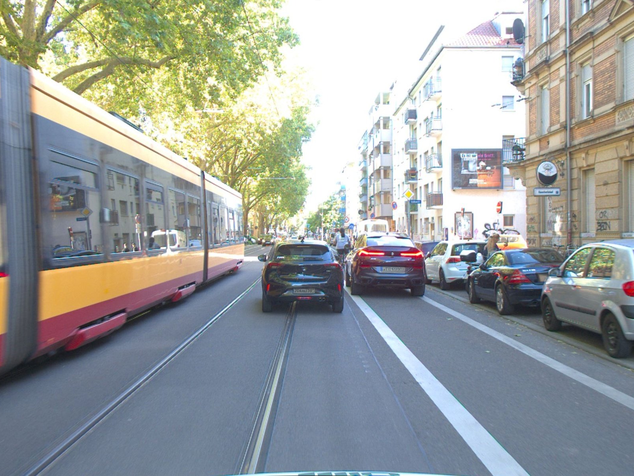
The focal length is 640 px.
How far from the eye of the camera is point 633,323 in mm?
8148

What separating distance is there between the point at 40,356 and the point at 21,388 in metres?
0.38

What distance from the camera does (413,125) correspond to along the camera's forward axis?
60980 mm

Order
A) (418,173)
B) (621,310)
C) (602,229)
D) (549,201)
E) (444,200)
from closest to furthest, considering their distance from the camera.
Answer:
1. (621,310)
2. (602,229)
3. (549,201)
4. (444,200)
5. (418,173)

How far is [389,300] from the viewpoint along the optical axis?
16.3 metres

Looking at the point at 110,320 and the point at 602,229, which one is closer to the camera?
the point at 110,320

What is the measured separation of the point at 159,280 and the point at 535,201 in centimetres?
2094

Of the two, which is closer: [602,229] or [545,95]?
[602,229]

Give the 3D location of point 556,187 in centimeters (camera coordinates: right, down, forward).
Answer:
(945, -191, 2526)

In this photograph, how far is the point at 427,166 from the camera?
164ft

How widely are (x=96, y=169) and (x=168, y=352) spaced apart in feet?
8.29

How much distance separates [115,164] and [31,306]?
11.3 ft

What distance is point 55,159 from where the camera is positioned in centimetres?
726

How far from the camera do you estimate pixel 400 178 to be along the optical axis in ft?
224

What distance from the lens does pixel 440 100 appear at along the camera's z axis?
48552mm

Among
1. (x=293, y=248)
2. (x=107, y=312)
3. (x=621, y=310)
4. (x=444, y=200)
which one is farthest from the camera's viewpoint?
(x=444, y=200)

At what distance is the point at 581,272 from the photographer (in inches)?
404

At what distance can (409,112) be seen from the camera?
58.9 m

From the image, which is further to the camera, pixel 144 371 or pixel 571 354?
pixel 571 354

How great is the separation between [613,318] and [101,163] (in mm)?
7263

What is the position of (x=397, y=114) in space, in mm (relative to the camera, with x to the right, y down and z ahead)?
(8733, -12774, 69309)

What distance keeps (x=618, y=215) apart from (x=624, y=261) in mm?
14227

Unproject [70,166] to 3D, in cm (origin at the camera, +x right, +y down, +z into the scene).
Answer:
(-300, -83, 778)
